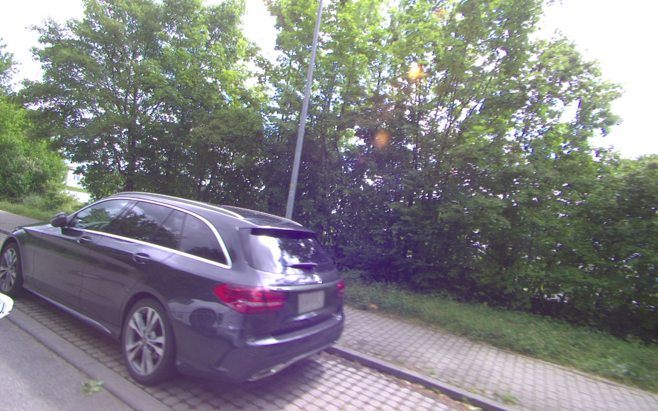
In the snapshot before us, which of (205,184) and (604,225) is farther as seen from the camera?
(205,184)

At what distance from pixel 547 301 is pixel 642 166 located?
3444 mm

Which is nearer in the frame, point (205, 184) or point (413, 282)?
point (413, 282)

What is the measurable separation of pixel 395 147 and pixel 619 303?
224 inches

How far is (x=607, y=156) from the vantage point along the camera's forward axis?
7574 millimetres

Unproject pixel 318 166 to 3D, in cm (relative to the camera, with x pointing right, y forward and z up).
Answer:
(-30, 862, 119)

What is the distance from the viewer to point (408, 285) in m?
7.99

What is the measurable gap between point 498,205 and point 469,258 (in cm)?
131

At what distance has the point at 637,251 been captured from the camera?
5695 millimetres

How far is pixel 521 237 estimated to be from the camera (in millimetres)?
6214

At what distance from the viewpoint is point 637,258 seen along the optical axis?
20.1 feet

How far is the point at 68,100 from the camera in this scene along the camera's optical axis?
11.7 meters

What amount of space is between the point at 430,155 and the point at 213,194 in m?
6.69

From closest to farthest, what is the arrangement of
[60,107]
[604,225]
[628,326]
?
[604,225]
[628,326]
[60,107]

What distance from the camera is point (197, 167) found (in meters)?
10.1

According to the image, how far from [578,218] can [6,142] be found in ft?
69.8

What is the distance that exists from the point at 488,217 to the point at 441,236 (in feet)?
5.04

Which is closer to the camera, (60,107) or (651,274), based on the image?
(651,274)

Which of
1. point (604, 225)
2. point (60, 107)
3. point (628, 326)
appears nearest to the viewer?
point (604, 225)

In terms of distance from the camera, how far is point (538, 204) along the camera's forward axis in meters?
7.31

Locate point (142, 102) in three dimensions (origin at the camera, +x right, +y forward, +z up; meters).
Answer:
(-5.85, 10.53, 3.37)

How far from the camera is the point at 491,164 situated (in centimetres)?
642

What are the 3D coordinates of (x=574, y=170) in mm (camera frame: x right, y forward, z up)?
(4656, 6452, 807)
